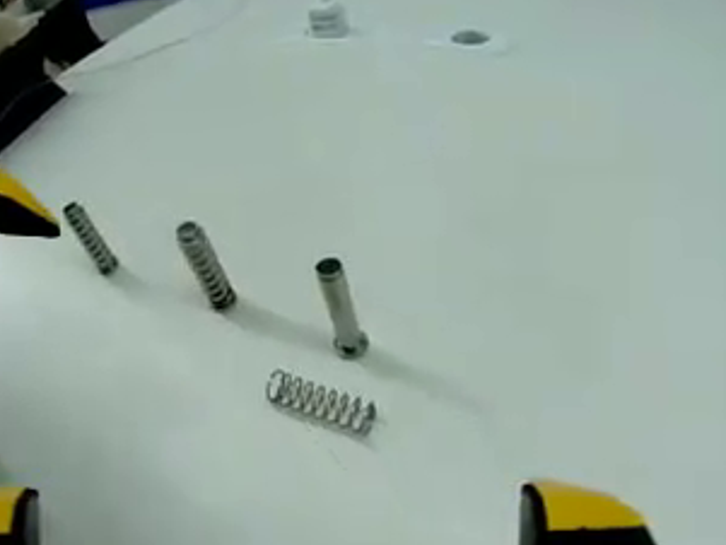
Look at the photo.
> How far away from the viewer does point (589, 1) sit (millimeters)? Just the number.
542
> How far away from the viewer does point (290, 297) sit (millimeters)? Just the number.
281
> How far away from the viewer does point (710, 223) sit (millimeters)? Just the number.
265
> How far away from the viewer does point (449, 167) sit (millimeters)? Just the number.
341
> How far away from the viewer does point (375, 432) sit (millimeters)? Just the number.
217
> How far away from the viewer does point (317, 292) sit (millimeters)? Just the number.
281
